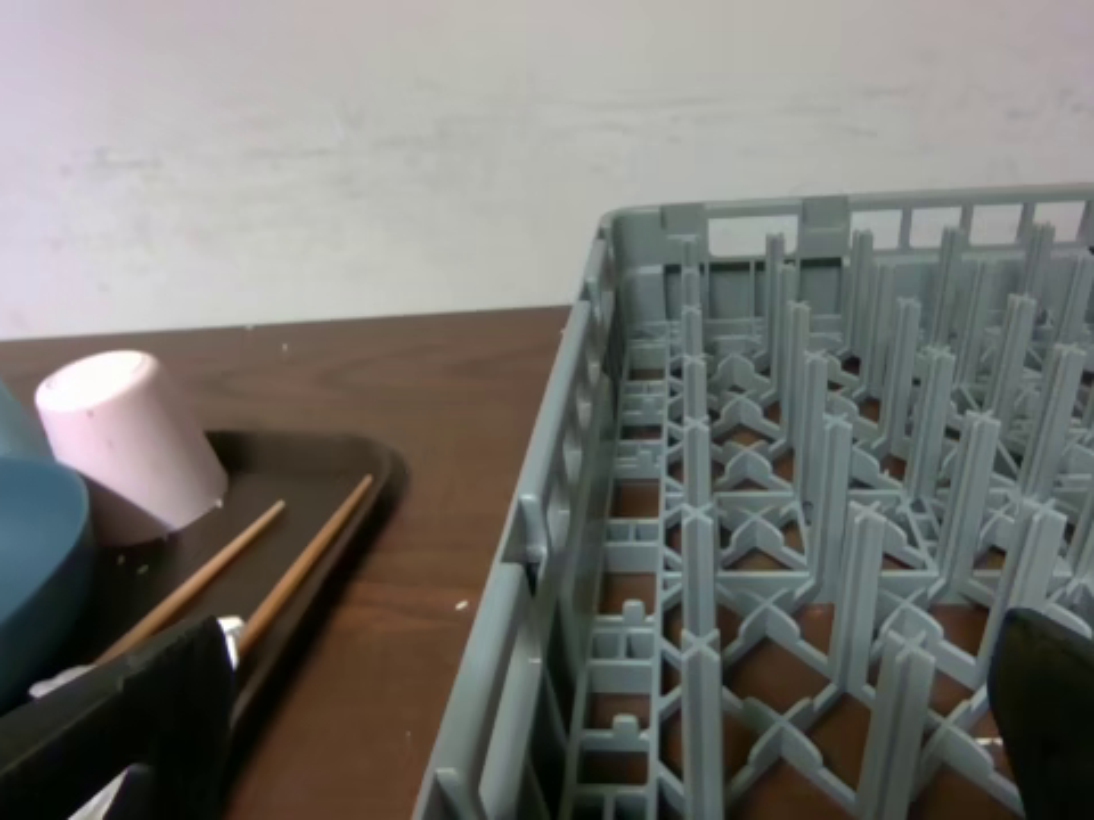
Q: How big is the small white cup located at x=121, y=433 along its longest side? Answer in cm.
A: 10.1 centimetres.
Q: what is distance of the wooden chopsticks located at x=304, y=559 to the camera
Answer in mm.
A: 353 millimetres.
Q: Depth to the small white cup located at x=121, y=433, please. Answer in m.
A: 0.354 metres.
